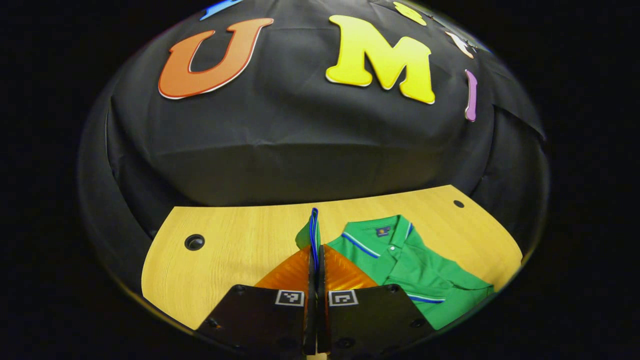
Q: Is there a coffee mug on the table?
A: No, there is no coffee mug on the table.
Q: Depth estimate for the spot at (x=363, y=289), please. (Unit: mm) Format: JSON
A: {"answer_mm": 66}
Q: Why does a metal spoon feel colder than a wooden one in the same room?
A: Metal conducts heat away from your hand faster than wood does, so it feels colder even at the same temperature.
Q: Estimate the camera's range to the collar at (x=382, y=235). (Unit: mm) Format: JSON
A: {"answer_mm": 308}
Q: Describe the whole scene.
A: A green garment with blue and white trim lies on a light wooden table, with part of a black gripper with orange pieces in front of it. Behind the table hangs dark fabric with large colourful letters on it, including an orange U and a yellow M. The wide-angle view is surrounded by black.
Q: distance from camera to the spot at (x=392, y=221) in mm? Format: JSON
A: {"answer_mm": 340}
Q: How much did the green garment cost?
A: I can't tell from the photo how much the green garment cost.
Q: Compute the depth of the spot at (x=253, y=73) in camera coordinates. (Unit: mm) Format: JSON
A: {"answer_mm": 229}
